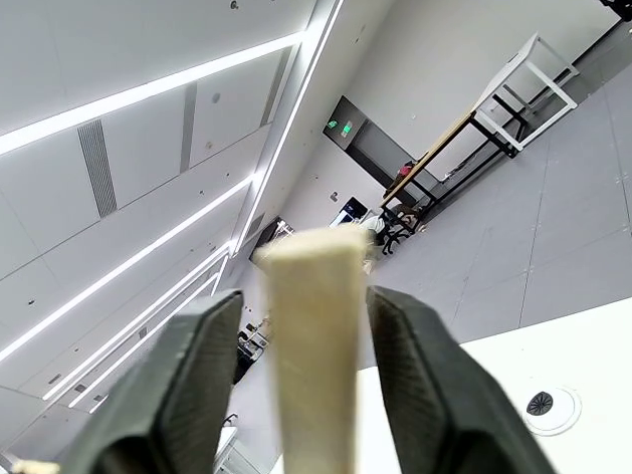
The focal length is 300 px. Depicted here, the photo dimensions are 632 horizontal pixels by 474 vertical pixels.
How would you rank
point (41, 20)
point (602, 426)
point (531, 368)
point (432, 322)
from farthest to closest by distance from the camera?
point (41, 20) > point (531, 368) > point (602, 426) > point (432, 322)

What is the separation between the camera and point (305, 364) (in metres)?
0.082

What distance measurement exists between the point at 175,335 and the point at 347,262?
0.046 meters

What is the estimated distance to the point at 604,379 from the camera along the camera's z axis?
0.960ft

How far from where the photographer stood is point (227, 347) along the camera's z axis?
0.090 m

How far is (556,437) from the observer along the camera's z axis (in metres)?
0.286

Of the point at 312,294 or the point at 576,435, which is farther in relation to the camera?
the point at 576,435

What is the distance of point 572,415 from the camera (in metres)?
0.290

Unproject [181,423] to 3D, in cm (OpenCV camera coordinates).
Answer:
(-2.7, 3.8, 5.8)

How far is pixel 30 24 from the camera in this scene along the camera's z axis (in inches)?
54.83

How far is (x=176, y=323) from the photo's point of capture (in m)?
0.079

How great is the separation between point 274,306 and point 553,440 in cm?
36.9

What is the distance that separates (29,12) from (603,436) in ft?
7.221

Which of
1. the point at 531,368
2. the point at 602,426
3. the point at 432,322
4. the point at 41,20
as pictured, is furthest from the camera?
the point at 41,20

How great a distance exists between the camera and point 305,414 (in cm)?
8.5

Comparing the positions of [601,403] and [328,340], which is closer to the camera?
[328,340]

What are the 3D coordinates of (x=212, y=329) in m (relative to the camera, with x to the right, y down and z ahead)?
(-0.027, 0.025, 0.078)

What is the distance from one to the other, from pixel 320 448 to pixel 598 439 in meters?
0.325

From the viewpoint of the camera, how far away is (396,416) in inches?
3.12

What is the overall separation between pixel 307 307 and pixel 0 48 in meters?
2.054

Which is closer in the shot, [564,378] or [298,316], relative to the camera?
[298,316]

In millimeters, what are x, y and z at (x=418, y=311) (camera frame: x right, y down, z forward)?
(28, 21, 82)
